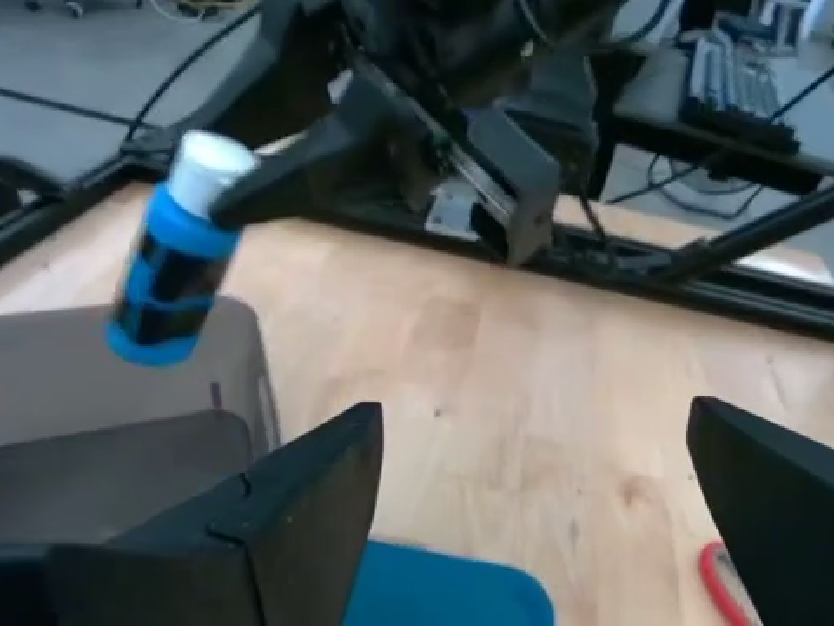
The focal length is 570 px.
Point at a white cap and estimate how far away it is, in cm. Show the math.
Position in the image: (216, 159)
Edge pixels: (173, 198), (230, 140)
Size in the image = √((230 - 173)² + (198 - 140)²) = 81 px
Physical size ≈ 2.9 cm
Depth = focal length × physical size / size in the image = 570 × 2.9 / 81 = 20.4 cm
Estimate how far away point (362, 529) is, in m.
0.094
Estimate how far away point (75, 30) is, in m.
3.209
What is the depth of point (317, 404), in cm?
36.0
